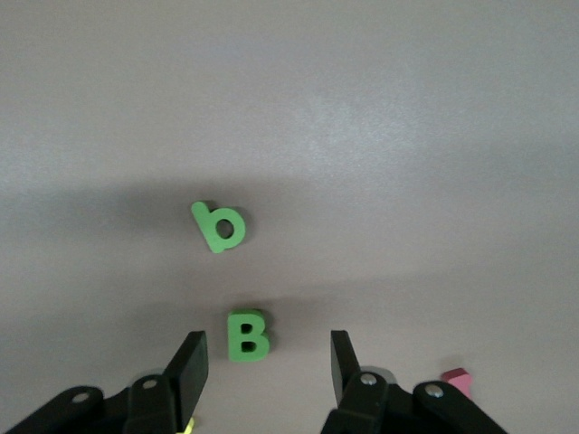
Should the hand be moved left or right to match up with the small green letter at pixel (246, 323)?

Left.

the depth at the small green letter at pixel (246, 323)?

21.1 centimetres.

